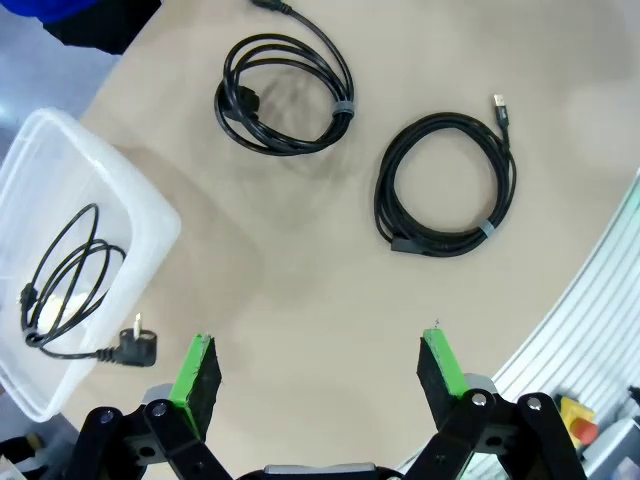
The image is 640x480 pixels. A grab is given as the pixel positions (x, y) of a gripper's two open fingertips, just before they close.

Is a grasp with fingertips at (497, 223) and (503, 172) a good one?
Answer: No

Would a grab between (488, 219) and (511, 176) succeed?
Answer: No

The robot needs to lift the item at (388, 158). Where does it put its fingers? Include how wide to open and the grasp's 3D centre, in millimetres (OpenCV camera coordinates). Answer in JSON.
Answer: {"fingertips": [[419, 108], [434, 144]], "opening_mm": 40, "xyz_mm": [109, -121, 341]}

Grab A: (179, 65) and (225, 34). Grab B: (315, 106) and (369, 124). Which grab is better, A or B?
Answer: B

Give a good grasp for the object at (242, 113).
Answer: [[213, 132], [263, 101]]

